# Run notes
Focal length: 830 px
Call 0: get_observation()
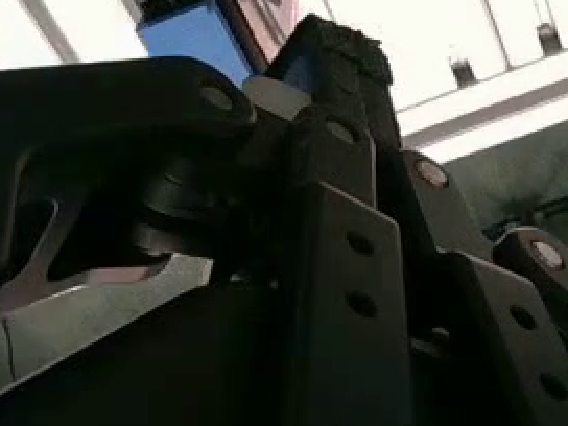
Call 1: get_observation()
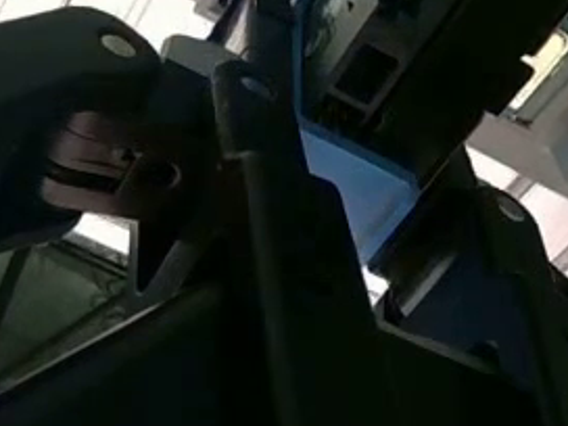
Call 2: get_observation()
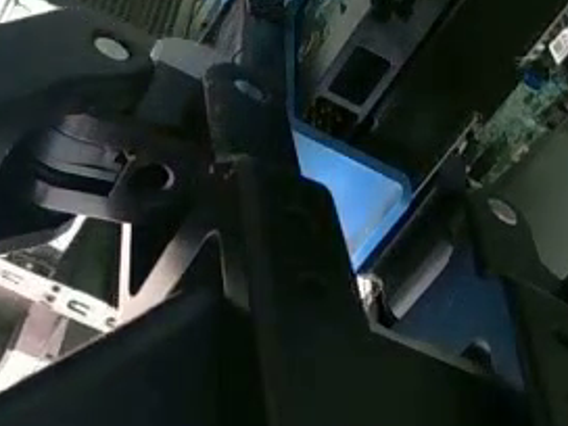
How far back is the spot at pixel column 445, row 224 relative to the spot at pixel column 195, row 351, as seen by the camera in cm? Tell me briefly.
Approximately 5.1 centimetres.
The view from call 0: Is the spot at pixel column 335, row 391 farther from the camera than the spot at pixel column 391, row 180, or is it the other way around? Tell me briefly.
The spot at pixel column 391, row 180.
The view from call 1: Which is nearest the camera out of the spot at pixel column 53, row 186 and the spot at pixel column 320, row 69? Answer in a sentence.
That would be the spot at pixel column 53, row 186.
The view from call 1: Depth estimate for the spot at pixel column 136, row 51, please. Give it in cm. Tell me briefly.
10.8 centimetres from the camera.
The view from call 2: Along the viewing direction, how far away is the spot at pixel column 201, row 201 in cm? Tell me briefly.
10.0 centimetres from the camera.
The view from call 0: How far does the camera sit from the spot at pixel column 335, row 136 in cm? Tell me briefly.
Approximately 11.9 centimetres.
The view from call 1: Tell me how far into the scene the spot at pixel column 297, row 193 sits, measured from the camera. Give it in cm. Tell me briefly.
Close to 9.4 centimetres.
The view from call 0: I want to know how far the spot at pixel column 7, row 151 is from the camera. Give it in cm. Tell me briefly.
About 8.5 centimetres from the camera.
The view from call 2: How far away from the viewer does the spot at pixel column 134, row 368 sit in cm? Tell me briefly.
Somewhere near 7.4 centimetres.
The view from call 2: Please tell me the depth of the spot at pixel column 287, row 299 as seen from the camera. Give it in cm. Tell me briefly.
Roughly 8.0 centimetres from the viewpoint.
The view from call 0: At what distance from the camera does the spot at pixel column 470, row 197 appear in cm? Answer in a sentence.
It's about 145.0 centimetres away.
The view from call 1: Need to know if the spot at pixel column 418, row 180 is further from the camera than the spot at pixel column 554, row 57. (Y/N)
N
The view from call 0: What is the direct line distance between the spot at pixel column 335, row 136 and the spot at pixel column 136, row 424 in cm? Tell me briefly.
Around 5.9 centimetres.
